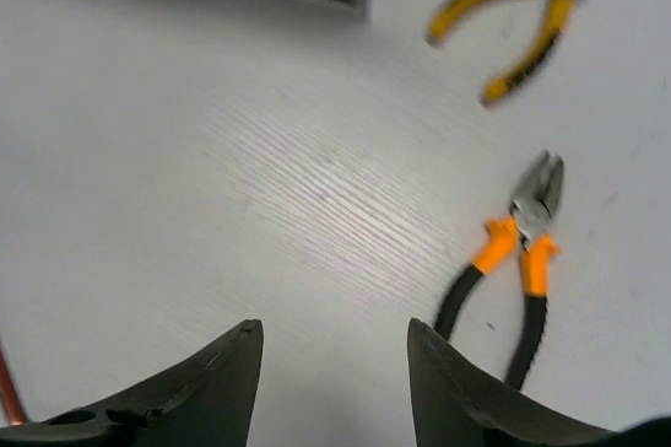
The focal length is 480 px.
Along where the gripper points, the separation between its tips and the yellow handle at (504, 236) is 11.7 centimetres.
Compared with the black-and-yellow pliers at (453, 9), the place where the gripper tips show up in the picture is lower.
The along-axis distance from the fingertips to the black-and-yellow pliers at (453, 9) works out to 23.7 centimetres.
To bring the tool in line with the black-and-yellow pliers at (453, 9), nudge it right.
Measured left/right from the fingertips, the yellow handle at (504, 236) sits 9.4 centimetres right.
